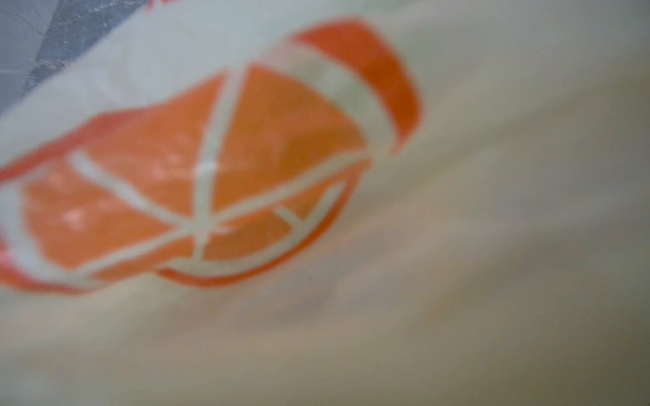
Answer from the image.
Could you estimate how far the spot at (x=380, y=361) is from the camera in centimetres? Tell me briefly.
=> 8 centimeters or so.
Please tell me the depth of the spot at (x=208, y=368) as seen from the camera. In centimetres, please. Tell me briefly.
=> Depth: 12 centimeters.
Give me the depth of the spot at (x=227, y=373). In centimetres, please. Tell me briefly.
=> Its depth is about 7 centimeters.
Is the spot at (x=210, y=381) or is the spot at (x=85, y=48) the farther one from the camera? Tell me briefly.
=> The spot at (x=85, y=48) is more distant.
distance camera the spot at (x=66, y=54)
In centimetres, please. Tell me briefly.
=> Roughly 19 centimeters from the viewpoint.
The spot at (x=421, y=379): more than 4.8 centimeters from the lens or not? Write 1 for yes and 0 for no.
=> 1
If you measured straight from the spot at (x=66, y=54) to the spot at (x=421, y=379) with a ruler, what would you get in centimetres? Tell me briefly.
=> I get 34 centimeters.
